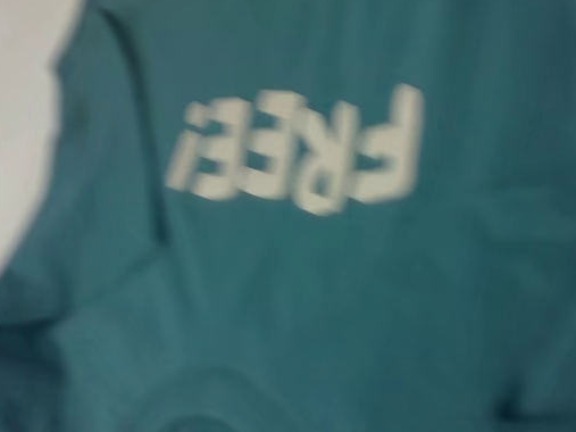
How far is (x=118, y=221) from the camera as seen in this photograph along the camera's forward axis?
0.44m

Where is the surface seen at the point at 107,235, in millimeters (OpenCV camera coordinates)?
(-115, 13, 447)

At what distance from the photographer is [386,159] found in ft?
0.96

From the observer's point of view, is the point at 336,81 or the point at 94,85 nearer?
the point at 336,81

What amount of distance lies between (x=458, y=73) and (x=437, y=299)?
9.1cm

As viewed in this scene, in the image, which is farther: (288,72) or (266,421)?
(288,72)

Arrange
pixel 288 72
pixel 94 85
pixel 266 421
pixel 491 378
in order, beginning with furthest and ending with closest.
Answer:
1. pixel 94 85
2. pixel 288 72
3. pixel 266 421
4. pixel 491 378

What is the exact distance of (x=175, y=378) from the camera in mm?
368

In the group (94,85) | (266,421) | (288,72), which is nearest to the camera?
(266,421)

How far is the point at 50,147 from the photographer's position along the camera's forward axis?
535 mm

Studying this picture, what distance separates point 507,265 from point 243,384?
0.15 m

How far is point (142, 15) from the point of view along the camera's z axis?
473 millimetres

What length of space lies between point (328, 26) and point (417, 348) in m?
0.17

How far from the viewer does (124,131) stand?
46.0 cm

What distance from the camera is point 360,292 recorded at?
0.29 meters

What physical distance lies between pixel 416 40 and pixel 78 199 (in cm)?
27.8

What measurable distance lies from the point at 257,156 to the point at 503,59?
0.14 meters

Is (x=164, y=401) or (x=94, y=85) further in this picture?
(x=94, y=85)

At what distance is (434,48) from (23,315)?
34.4cm

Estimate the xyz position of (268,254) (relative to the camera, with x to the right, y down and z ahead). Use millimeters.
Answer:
(-9, 19, 336)

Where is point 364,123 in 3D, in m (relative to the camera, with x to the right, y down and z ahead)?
(0.034, -0.041, 0.308)

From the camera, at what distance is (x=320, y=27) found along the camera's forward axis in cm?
34.2

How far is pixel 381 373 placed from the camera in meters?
0.27
